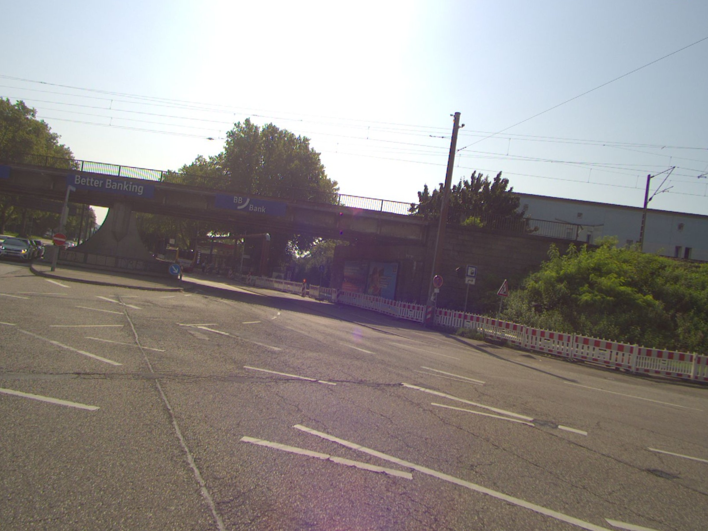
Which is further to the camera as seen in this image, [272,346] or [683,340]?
[683,340]

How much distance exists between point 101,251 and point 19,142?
4170 centimetres

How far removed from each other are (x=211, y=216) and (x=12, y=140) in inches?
1824

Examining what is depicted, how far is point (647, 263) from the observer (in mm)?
23705

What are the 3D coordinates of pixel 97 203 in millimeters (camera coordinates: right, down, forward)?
(-22832, -5303, 38198)

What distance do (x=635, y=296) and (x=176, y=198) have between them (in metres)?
28.9

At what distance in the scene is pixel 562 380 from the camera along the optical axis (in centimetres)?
1262

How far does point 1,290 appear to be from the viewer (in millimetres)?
12763

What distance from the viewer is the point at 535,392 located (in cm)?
948

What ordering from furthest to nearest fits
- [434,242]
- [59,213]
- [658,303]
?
1. [59,213]
2. [434,242]
3. [658,303]

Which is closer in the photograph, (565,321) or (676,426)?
(676,426)

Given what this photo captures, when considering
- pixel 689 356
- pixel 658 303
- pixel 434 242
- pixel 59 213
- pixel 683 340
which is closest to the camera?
pixel 689 356

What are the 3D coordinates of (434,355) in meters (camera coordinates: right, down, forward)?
(2.50, 2.69, 13.57)

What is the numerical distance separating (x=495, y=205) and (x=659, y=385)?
31.5 metres

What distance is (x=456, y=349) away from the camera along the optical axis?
17520 millimetres

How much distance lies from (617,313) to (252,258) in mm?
57152

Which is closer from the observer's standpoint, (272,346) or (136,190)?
(272,346)

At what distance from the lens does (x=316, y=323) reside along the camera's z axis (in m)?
18.1

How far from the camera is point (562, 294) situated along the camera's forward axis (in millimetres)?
22000

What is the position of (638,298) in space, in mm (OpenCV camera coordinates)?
(13802, 1577, 21605)

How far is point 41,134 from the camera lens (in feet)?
200

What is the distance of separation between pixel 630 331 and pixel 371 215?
15631 mm

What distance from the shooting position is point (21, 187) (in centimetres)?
3433
